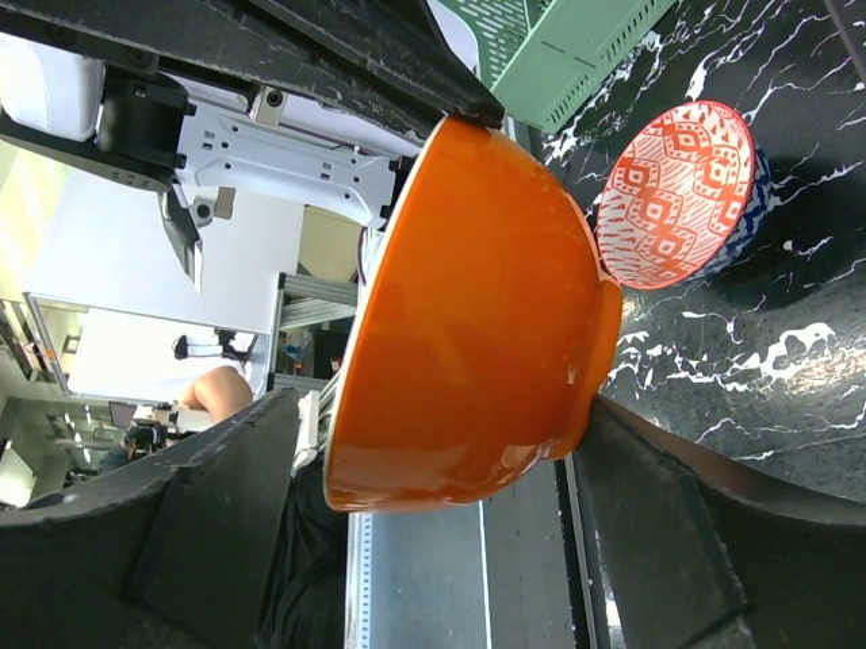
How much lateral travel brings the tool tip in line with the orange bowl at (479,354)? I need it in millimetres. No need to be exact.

10 millimetres to the right.

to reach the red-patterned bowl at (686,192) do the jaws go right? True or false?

True.

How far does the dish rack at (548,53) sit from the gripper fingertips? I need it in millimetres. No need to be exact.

422 millimetres.

